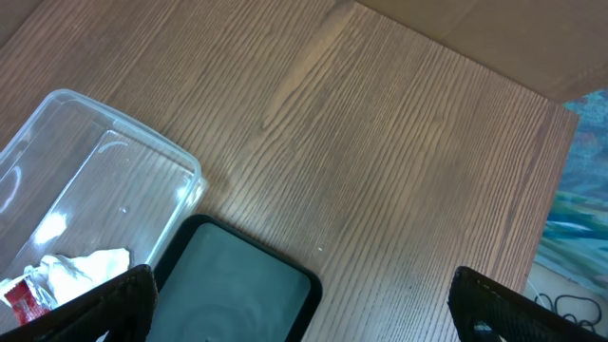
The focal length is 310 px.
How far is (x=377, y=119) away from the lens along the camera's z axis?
0.45 metres

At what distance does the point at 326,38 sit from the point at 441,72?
0.602ft

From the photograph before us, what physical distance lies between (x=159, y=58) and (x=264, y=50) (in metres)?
0.15

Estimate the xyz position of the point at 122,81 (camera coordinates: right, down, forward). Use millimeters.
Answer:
(-255, -126, 435)

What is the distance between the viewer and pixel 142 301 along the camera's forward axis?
88 mm

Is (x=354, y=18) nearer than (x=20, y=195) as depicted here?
No

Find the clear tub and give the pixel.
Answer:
[85,180]

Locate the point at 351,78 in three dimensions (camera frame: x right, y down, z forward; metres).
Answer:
(0.074, -0.136, 0.458)

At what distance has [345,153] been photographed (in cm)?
43.3

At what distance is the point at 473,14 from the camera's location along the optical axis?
41.7cm

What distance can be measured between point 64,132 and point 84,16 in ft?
0.61

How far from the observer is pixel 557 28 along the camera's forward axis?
0.38m

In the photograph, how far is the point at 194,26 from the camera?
45.9 cm

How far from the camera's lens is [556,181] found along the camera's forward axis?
443 millimetres

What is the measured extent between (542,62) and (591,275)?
30.11 inches

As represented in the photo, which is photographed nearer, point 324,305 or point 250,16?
point 324,305

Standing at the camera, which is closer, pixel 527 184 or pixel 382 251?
pixel 382 251

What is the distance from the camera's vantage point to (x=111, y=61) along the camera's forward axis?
1.445ft
